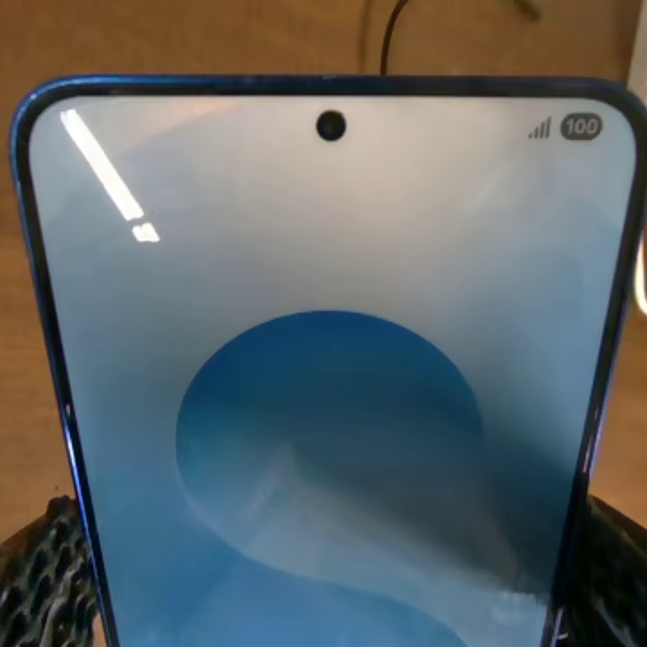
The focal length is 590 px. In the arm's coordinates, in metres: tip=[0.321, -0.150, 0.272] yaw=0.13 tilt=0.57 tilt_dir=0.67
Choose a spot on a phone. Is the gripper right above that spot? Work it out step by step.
Phone: at (331, 250)
Going straight down, the gripper lands at: (329, 531)
Error right in the picture: about -0.008 m
Error up in the picture: about 0.045 m
Picture right, in the arm's axes = (cos(yaw), sin(yaw)) = (cos(0.13), sin(0.13)) = (0.992, 0.130)
Picture up, in the arm's axes = (-sin(yaw), cos(yaw)) = (-0.130, 0.992)
Move = error right * picture right + error up * picture up = -0.008 * (0.992, 0.130) + 0.045 * (-0.130, 0.992) = (-0.014, 0.044) m
Target = tip + move = (0.321, -0.150) + (-0.014, 0.044) = (0.307, -0.106) m
Length of the move = sqrt((-0.014)^2 + 0.044^2) = 0.046 m
Lined up (within 0.02 m)? 0.046 >= 0.02, so no
